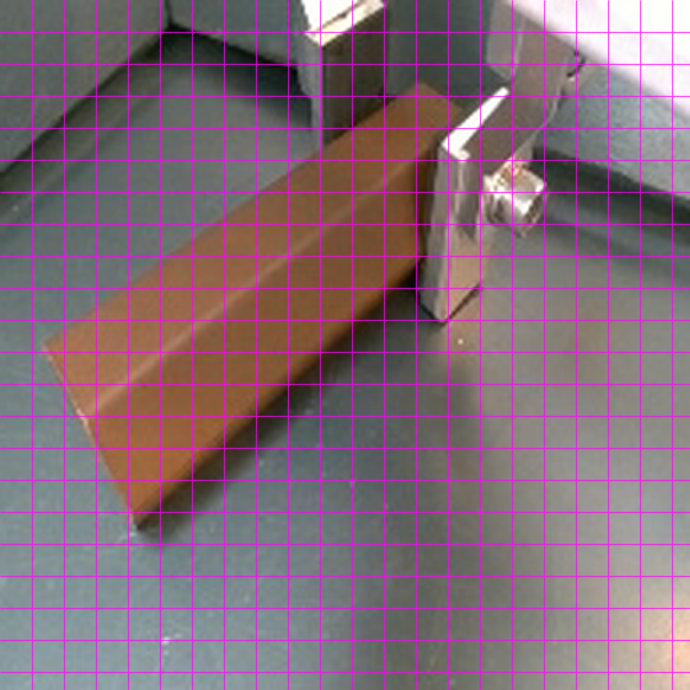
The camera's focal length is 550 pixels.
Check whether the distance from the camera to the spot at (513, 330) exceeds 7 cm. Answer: Yes.
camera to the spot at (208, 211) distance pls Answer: Approximately 16.0 cm.
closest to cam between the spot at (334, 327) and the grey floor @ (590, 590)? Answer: The grey floor @ (590, 590) sits closer.
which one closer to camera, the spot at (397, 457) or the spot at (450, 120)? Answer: The spot at (397, 457), it seems.
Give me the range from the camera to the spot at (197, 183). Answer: The spot at (197, 183) sits about 16.7 cm away.
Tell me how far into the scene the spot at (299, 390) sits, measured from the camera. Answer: Approximately 12.9 cm.
